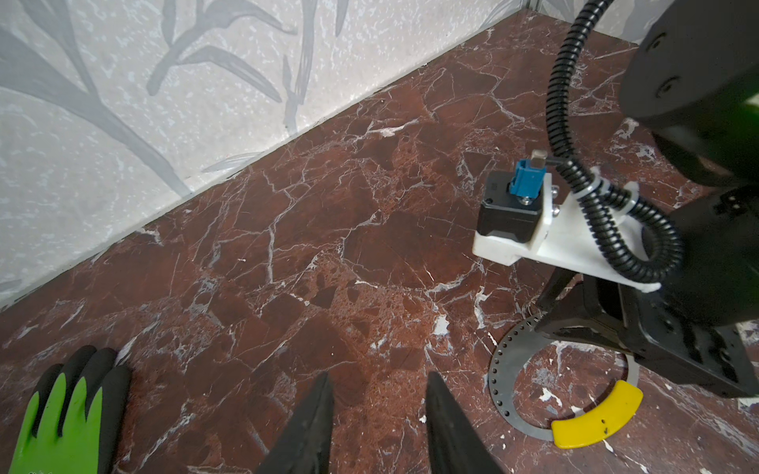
(1) If a plan requires the green glove to be right of the gripper in the camera view, is that requirement met?
Solution: No
(2) Turning the camera which way, left or right, would succeed in moving the green glove toward the centre of the frame?
Solution: Left
(3) Which way should the yellow segment slide to reach the nearer side edge of the photo, left or right?
Solution: Right
(4) If this photo were printed mirror-reversed across a two-page spread, which page would the yellow segment be on, right or left?
Solution: Left
